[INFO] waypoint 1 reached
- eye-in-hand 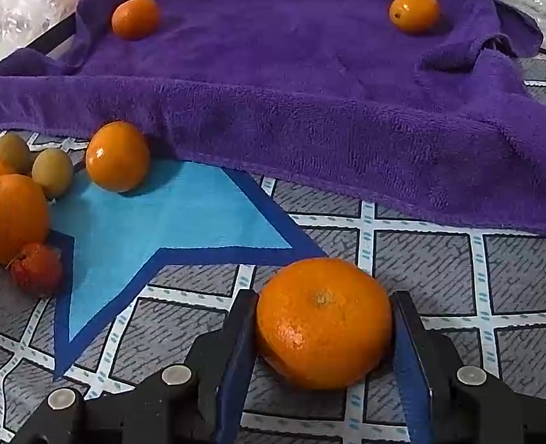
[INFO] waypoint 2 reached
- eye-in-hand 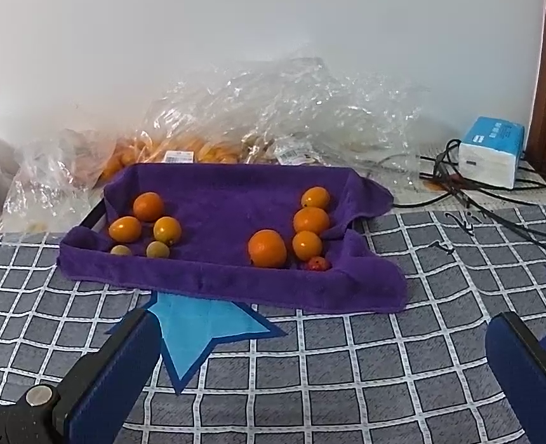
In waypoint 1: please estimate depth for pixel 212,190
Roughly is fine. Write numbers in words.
seventeen centimetres
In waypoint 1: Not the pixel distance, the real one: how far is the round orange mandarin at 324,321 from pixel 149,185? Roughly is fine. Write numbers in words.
eleven centimetres
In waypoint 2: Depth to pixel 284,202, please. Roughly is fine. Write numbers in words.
fifty centimetres
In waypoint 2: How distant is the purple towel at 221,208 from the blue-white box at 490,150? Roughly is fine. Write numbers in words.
thirty-eight centimetres
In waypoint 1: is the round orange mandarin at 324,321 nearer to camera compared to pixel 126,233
yes
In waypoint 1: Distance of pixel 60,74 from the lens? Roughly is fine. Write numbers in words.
twenty-five centimetres
